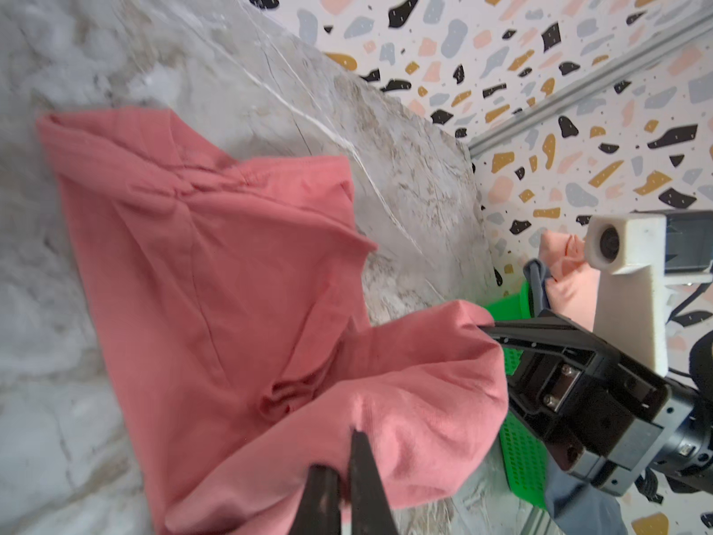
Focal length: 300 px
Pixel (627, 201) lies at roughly 58.2 centimetres from the camera.
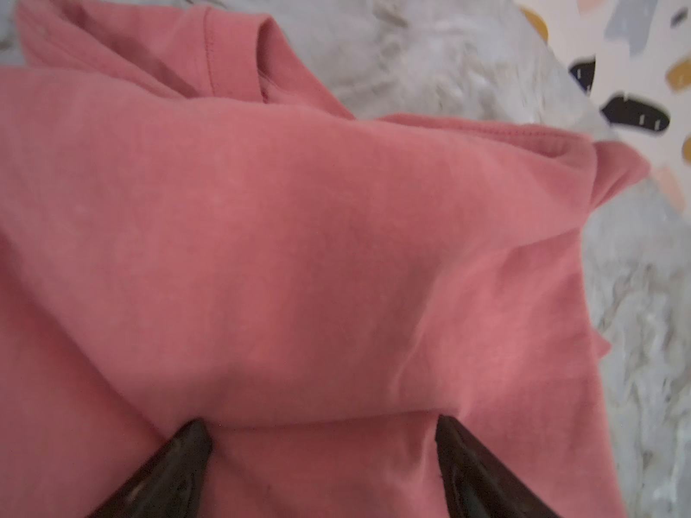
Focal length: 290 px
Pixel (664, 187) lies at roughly 28.4 centimetres from the camera.
